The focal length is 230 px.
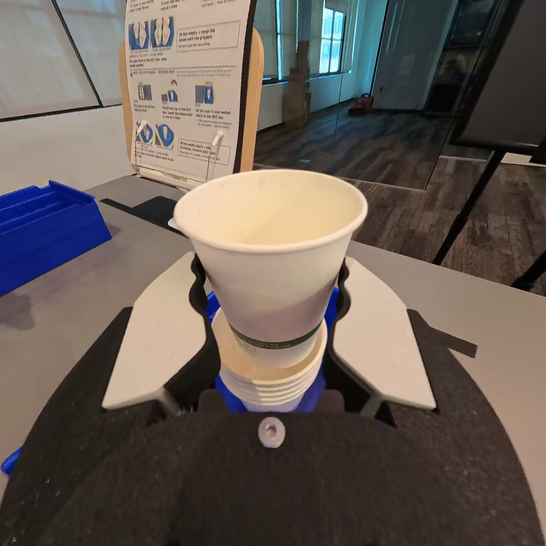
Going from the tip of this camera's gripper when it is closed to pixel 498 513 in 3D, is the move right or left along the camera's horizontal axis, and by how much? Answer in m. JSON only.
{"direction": "right", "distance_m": 0.042}

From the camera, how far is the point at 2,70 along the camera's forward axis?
74.18 inches

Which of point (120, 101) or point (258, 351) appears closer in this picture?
point (258, 351)

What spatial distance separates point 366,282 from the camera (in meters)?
0.102

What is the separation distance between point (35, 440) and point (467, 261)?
196.1 cm

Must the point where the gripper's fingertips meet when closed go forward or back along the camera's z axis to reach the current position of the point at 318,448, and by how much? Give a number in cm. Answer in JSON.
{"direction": "back", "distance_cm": 9.7}

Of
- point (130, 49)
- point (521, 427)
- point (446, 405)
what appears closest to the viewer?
point (446, 405)

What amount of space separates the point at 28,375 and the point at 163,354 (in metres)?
0.397

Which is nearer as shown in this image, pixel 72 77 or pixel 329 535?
pixel 329 535

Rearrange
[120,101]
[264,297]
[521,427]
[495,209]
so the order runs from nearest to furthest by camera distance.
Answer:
[264,297]
[521,427]
[495,209]
[120,101]

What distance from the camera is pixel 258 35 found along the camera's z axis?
0.300m

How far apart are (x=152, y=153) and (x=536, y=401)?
0.692 m

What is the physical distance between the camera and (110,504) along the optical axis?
3.9 centimetres

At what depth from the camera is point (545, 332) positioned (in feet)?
1.060

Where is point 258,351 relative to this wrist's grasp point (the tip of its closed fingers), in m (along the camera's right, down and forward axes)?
(-0.009, 0.059, -0.001)

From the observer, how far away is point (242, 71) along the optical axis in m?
0.317

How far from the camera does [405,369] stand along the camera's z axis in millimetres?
66

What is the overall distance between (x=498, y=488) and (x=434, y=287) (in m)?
0.418

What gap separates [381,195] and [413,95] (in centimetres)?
430.6

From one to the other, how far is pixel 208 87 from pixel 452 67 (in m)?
6.315

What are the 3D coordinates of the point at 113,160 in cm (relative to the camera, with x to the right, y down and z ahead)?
(-188.0, -132.4, 269.7)

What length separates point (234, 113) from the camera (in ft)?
1.127

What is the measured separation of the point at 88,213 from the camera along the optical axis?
1.585 ft

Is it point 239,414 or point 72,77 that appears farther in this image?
point 72,77

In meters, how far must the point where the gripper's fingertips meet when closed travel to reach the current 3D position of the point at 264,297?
0.048

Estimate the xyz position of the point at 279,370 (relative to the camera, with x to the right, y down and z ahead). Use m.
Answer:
(0.005, 0.066, 0.155)

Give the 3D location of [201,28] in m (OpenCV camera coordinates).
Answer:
(-0.105, -0.358, 0.335)
